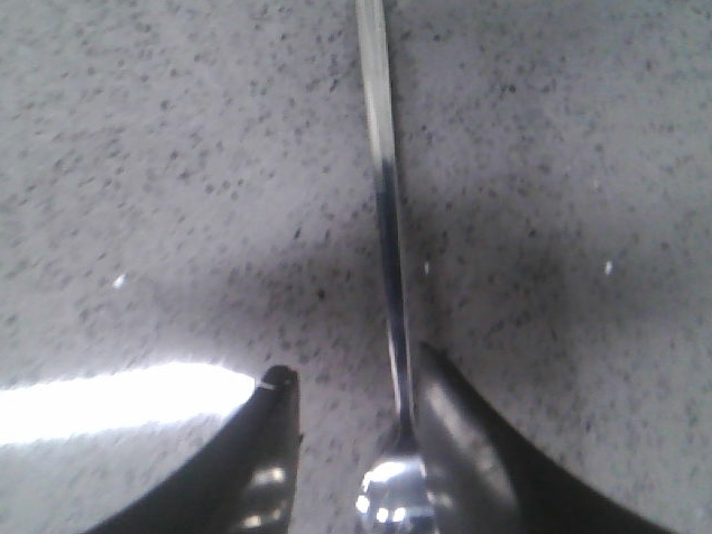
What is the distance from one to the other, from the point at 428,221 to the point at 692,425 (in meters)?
0.111

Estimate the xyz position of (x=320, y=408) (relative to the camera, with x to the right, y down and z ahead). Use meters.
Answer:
(-0.012, 0.045, 0.178)

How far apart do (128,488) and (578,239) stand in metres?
0.164

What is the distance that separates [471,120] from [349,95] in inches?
1.57

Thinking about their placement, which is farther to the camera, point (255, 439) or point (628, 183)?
point (628, 183)

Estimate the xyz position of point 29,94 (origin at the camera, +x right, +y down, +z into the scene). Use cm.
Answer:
(-9.9, -5.2, 16.8)

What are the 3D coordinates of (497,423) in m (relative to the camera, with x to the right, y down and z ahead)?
(0.022, 0.024, 0.087)

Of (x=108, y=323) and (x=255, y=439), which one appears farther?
(x=108, y=323)

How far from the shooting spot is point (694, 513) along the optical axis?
188 mm

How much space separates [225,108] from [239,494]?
0.427 ft

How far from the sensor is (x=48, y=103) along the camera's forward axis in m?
0.168

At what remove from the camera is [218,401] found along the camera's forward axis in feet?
0.578

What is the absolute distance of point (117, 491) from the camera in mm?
176

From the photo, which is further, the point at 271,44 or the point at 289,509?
the point at 271,44

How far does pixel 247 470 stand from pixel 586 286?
0.141m

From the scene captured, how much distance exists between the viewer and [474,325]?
18.0 centimetres

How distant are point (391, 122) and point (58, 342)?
4.89 inches

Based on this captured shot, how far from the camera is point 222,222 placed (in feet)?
0.569

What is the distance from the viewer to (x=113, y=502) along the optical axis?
0.176 meters

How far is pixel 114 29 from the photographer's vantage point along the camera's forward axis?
0.168 metres

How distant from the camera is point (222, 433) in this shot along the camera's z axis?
0.284ft
